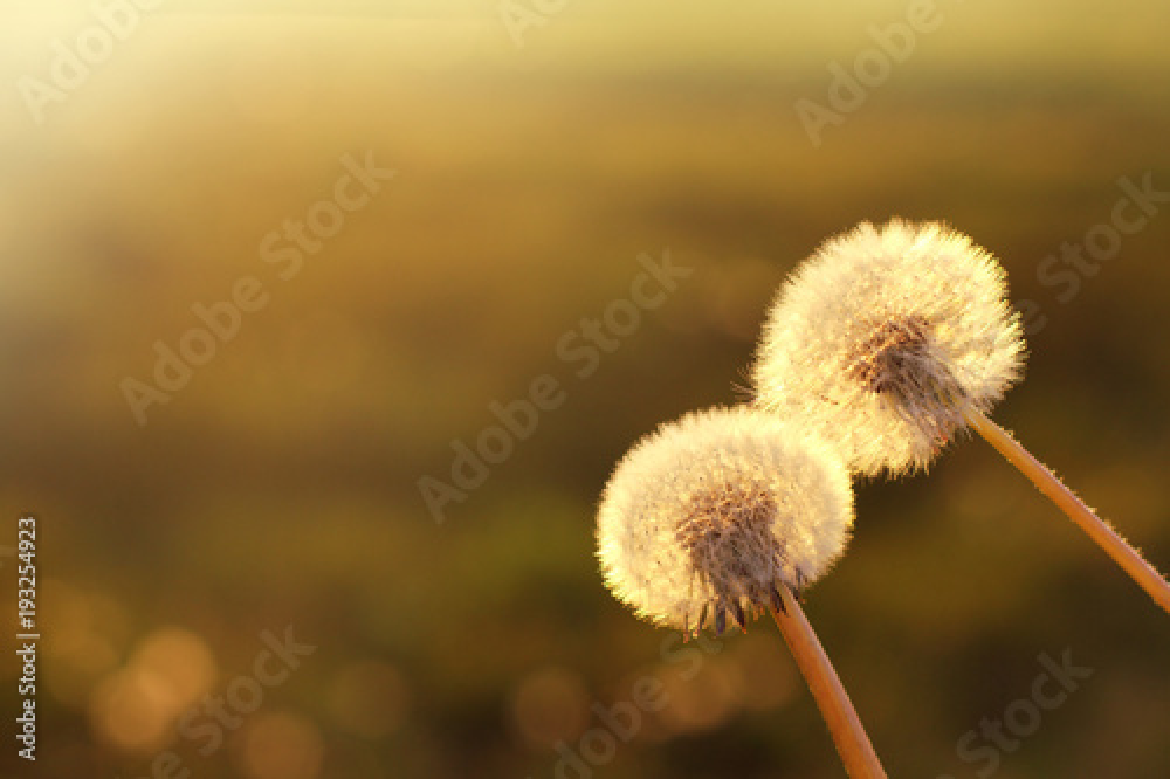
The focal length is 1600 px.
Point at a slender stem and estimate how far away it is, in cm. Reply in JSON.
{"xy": [827, 691], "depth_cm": 24.9}
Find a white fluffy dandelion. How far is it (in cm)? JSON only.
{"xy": [733, 539], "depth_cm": 27.5}
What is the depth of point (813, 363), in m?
0.298
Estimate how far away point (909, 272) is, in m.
0.301
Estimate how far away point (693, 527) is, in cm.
27.8
